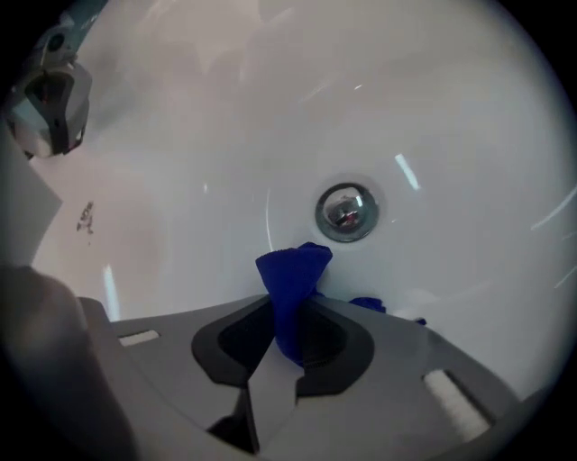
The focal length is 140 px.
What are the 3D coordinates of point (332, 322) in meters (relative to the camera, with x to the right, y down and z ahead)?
(0.024, 0.051, 0.062)

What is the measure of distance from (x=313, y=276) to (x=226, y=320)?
0.066 metres

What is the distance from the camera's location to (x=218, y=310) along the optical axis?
0.070 m

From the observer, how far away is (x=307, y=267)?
100 mm

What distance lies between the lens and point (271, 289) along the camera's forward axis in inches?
3.75

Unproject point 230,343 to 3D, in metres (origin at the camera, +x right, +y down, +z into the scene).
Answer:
(-0.029, 0.058, 0.053)

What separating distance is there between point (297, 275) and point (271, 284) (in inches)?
0.78

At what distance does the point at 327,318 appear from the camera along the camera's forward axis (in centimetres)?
6.6

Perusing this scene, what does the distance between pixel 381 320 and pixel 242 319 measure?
7.5cm

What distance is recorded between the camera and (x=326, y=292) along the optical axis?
112 mm

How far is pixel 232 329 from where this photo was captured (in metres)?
0.057

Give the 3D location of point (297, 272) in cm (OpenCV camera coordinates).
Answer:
(0.7, 3.3, 9.7)

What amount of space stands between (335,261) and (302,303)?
5.0 cm

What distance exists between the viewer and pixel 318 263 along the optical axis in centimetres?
10.4

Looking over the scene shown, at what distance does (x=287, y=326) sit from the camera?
9.0cm

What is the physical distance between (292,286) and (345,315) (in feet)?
0.136

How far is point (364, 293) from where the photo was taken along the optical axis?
9.7cm
